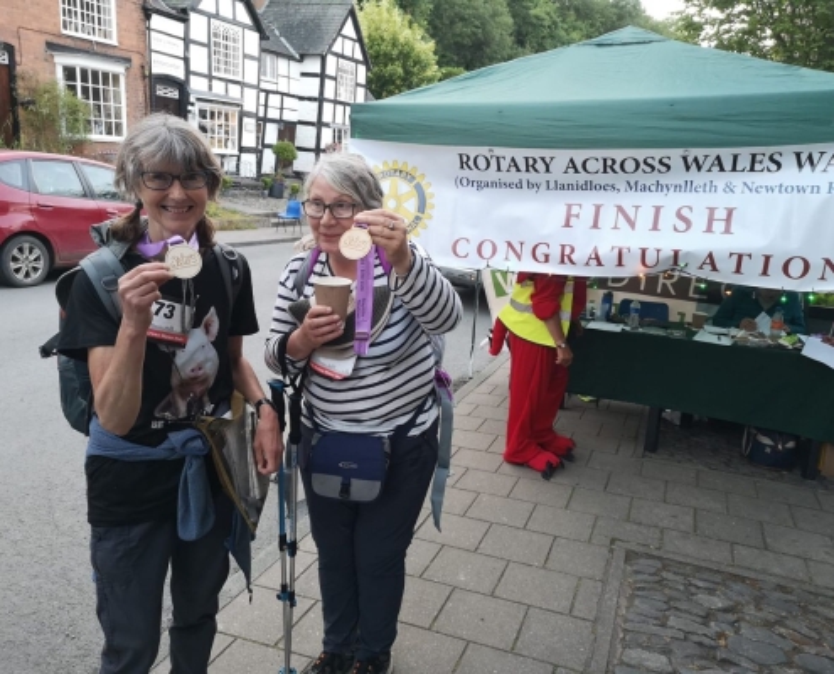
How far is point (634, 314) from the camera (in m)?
5.238
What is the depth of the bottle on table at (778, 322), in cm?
491.0
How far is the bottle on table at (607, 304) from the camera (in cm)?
543.8
